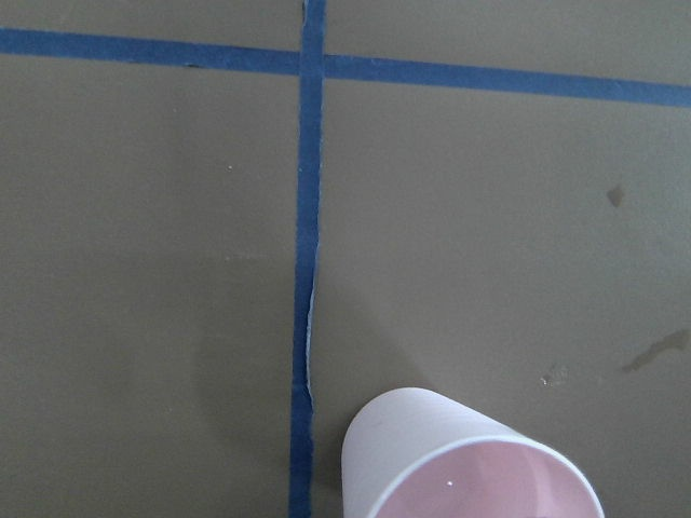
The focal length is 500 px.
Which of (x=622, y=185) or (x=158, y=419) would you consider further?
(x=622, y=185)

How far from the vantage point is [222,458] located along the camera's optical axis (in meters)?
0.21

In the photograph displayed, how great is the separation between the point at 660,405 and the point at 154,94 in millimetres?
270

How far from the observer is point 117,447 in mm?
205

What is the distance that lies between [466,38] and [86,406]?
224 millimetres

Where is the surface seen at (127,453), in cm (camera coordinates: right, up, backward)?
(-8.9, -7.9, -20.6)

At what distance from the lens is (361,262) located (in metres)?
0.22

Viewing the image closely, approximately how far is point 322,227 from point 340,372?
6.4cm

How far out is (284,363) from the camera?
0.21m

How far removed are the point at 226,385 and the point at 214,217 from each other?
0.232 feet

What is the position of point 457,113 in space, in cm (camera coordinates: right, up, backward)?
(4.9, 6.6, -22.2)

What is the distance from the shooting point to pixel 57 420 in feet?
0.66

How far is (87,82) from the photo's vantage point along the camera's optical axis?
7.81 inches

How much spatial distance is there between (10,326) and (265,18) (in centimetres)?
16.1

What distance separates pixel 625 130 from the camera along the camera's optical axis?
0.23 m

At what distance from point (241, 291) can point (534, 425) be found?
14.8 centimetres

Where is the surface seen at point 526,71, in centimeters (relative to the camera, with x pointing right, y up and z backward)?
(8.1, 8.6, -22.6)

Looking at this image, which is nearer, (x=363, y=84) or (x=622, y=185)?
(x=363, y=84)

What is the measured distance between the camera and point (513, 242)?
22.8 cm

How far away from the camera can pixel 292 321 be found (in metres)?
0.21
